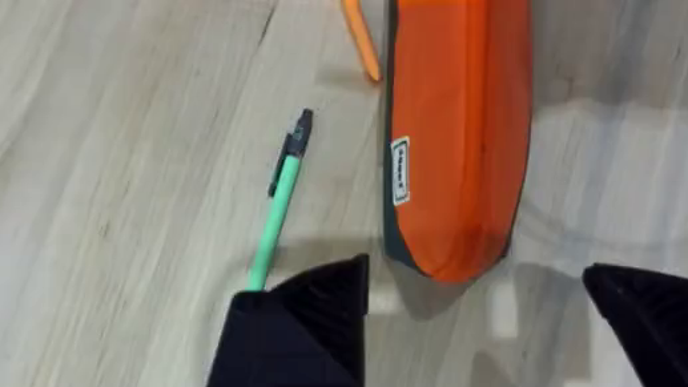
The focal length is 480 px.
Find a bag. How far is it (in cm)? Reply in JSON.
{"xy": [459, 133], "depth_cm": 23.0}
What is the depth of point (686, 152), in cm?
32.0
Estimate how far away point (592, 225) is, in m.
0.32
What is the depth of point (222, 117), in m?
0.33
